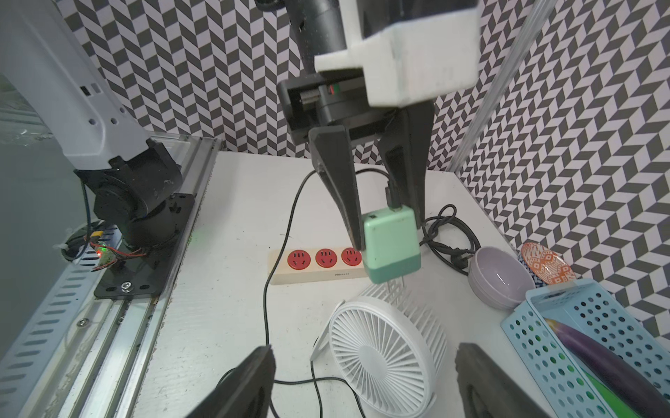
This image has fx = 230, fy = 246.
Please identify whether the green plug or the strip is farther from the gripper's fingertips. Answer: The strip
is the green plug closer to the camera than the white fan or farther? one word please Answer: Closer
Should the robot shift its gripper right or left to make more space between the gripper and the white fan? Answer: Left
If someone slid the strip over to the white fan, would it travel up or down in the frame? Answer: Down
